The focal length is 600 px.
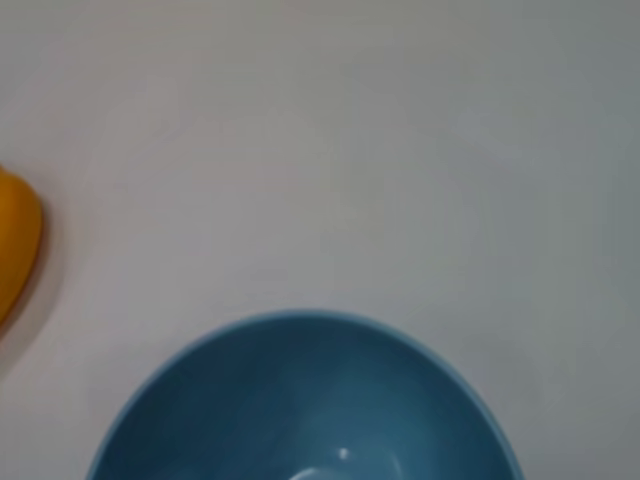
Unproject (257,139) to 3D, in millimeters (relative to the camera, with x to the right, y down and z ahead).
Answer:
(-41, -61, 362)

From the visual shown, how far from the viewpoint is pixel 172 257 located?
13.16 inches

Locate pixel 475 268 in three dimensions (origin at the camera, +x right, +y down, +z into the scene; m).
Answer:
(0.074, 0.013, 0.301)

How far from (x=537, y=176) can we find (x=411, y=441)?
15.7 centimetres

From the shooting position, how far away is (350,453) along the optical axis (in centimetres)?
25.5

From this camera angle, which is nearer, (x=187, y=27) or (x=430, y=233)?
(x=430, y=233)

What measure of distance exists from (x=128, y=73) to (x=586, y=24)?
0.949 ft

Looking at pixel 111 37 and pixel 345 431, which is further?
pixel 111 37

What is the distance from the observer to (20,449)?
29.9cm

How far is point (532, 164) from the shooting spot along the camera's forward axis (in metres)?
0.323

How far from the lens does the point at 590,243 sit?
297mm

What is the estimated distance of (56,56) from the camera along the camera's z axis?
42.6 cm

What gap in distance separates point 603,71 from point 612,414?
19.1 centimetres

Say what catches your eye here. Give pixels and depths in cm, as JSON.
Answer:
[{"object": "bowl", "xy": [299, 410], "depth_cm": 25.1}]

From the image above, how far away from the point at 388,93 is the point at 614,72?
0.126 meters

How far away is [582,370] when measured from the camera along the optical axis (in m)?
0.271

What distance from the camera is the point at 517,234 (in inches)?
12.03

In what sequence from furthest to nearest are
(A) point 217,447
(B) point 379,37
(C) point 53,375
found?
(B) point 379,37 > (C) point 53,375 > (A) point 217,447
